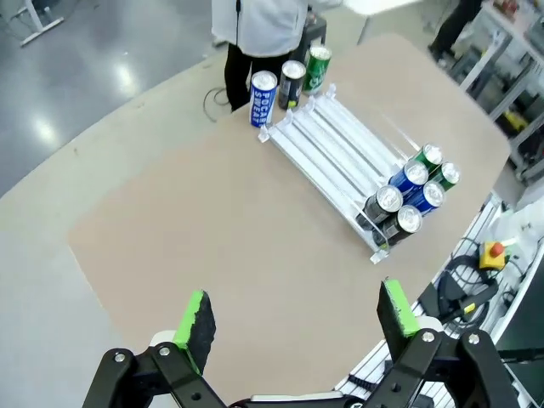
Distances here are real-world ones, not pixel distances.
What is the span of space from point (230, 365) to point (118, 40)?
2664mm

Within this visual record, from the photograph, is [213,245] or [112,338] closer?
[213,245]

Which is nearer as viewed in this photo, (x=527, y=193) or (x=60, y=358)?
(x=60, y=358)

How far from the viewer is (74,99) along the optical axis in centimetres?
179.5

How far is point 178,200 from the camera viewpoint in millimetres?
616

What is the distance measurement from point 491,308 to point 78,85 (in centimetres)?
276.8

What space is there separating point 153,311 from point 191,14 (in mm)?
2652

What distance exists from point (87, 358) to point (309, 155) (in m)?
1.475

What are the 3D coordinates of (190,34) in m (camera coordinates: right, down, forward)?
(-0.702, -1.488, 2.113)

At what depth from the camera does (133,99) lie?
1811 millimetres

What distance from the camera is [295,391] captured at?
20.45 inches

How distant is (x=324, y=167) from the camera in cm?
67.6

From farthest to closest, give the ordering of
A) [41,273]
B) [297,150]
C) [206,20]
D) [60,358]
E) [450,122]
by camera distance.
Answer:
1. [206,20]
2. [41,273]
3. [60,358]
4. [450,122]
5. [297,150]

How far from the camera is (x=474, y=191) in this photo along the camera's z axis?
722 mm

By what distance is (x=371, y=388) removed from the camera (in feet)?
2.138

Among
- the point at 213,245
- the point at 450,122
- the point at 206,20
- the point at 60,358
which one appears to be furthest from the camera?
the point at 206,20

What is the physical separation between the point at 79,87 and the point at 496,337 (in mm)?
2780

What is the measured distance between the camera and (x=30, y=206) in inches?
57.22

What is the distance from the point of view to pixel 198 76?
6.285 ft

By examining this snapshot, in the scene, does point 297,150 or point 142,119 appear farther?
point 142,119

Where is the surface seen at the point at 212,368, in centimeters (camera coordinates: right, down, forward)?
(-12.2, 27.9, 51.5)

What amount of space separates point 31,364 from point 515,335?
2187 millimetres

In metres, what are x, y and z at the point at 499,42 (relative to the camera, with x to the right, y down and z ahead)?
(1.436, -1.140, 1.366)
